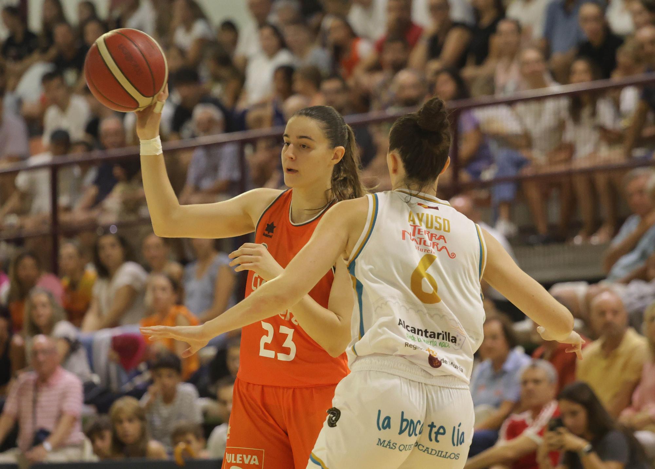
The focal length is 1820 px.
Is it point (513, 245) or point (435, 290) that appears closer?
point (435, 290)

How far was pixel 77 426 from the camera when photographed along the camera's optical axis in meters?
15.0

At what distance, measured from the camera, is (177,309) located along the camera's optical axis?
51.4 ft

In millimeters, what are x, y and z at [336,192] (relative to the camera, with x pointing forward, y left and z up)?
(7261, -35, 169)

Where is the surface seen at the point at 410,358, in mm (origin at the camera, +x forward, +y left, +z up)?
(5617, -257, -383)

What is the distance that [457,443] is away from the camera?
224 inches

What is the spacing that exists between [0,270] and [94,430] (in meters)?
5.33

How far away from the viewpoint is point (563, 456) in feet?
36.5

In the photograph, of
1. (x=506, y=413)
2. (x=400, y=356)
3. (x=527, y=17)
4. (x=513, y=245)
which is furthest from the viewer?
(x=527, y=17)

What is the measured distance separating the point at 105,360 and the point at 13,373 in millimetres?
1305

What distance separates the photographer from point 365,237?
19.0 ft

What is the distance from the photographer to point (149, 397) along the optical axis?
48.6ft

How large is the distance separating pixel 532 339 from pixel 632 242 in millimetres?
1103

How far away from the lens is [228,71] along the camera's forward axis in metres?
21.7

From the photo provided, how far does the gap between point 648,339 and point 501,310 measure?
3.34 meters

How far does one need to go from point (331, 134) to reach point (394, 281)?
5.04 ft

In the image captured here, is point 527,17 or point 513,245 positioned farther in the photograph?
point 527,17

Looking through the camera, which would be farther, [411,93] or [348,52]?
[348,52]

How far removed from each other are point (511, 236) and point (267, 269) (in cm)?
934

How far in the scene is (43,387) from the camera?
602 inches

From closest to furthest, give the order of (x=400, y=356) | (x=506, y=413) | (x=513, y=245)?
(x=400, y=356), (x=506, y=413), (x=513, y=245)

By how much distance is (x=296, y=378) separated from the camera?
22.6ft

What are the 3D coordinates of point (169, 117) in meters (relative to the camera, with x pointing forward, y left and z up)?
(20.61, 1.79, 1.33)
